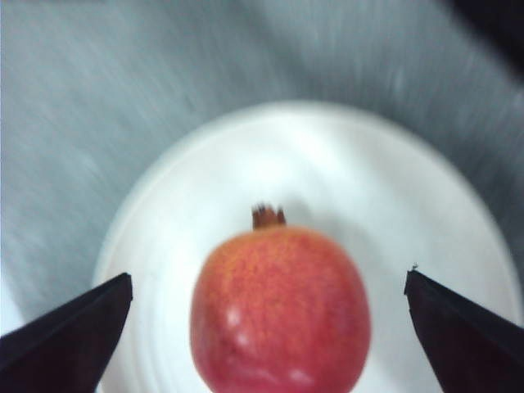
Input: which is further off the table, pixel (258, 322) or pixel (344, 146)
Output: Pixel (258, 322)
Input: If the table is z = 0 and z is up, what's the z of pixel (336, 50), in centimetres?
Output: 0 cm
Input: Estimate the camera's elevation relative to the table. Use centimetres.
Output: 20 cm
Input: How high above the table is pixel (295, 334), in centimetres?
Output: 7 cm
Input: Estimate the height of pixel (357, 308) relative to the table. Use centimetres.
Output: 6 cm
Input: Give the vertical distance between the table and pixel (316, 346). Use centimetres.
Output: 7 cm
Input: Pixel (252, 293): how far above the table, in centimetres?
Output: 7 cm
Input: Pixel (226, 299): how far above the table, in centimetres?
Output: 7 cm
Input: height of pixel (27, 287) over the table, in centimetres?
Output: 0 cm
